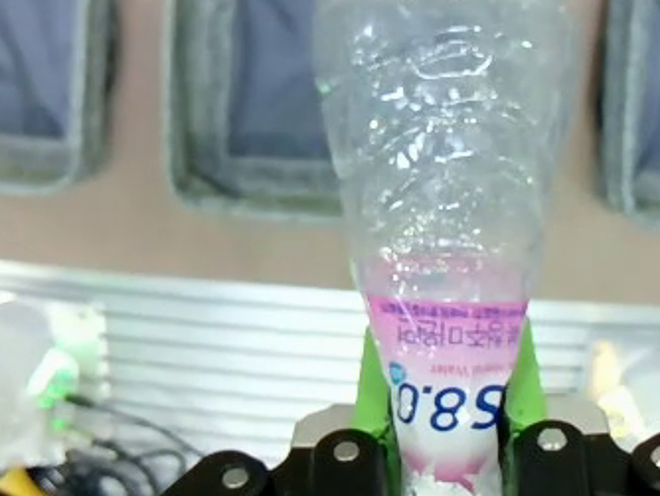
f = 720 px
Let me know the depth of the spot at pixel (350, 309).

about 81.8 centimeters

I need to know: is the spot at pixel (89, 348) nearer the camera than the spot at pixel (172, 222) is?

no

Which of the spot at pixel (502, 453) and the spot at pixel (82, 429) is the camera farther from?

the spot at pixel (82, 429)

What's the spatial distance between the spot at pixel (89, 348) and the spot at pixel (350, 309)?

about 32.3 centimeters

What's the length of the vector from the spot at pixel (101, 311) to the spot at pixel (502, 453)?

about 78.0 centimeters

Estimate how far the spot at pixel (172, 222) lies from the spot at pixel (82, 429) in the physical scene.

about 35.5 centimeters

